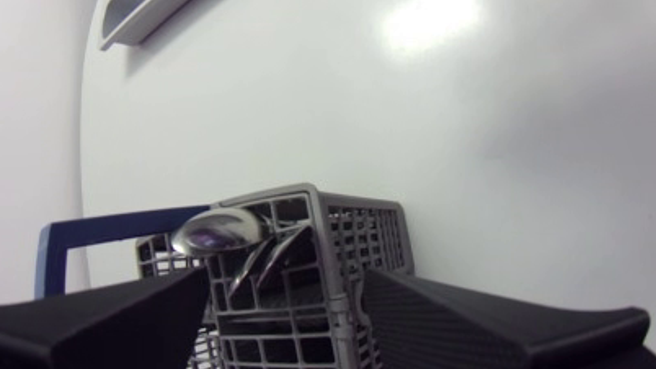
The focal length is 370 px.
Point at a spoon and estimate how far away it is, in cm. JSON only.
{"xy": [216, 229], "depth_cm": 15.5}
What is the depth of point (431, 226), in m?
0.24
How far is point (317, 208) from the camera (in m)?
0.15
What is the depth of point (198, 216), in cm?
16.6
